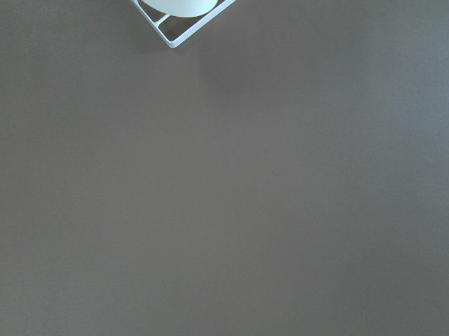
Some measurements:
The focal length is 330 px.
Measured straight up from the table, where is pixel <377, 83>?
About 0.0 cm.

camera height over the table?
About 33.1 cm.

